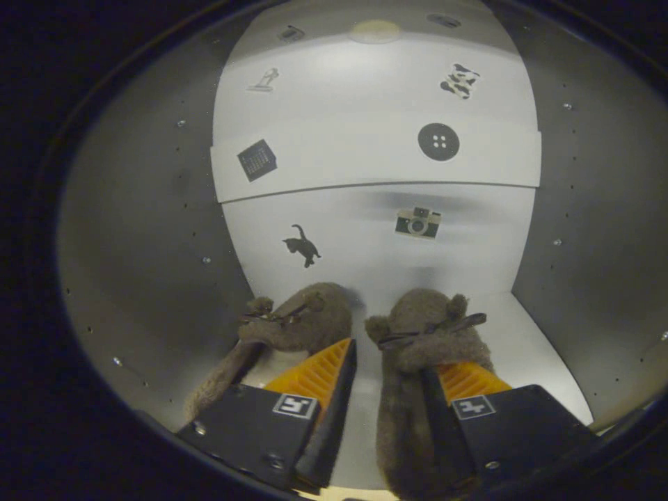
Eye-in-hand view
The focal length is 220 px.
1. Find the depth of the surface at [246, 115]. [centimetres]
17 cm
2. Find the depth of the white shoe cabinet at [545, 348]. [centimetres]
13 cm
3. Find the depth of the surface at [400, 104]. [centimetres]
14 cm
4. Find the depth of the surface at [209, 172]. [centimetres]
19 cm
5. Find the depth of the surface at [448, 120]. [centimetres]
14 cm
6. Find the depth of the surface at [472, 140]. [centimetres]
14 cm
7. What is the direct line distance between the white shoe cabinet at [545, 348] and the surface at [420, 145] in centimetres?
27 cm
